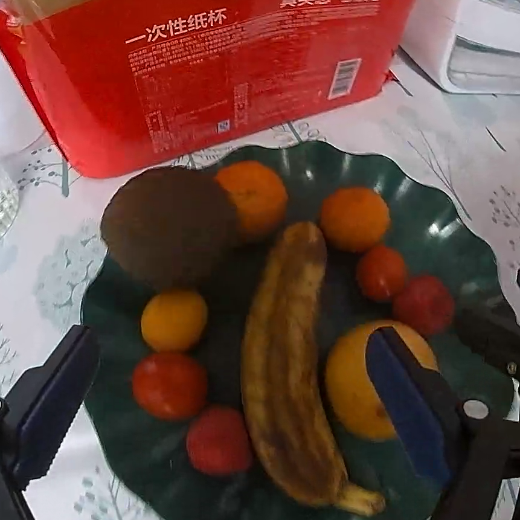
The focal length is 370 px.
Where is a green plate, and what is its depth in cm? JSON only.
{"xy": [439, 243], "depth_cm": 20.3}
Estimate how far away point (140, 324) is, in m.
0.191
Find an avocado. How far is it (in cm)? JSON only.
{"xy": [166, 233], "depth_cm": 16.5}
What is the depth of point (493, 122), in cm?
28.2
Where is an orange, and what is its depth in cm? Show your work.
Location: (254, 199)
Endpoints: (240, 162), (273, 230)
Size in pixels = √((273 − 240)² + (230 − 162)²) = 76 px
Physical size ≈ 4.3 cm
Distance from the camera = focal length × physical size ÷ size in pixels = 370 × 4.3 ÷ 76 = 20.9 cm
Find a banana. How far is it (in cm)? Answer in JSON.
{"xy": [290, 365], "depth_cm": 15.0}
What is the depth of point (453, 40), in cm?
24.3
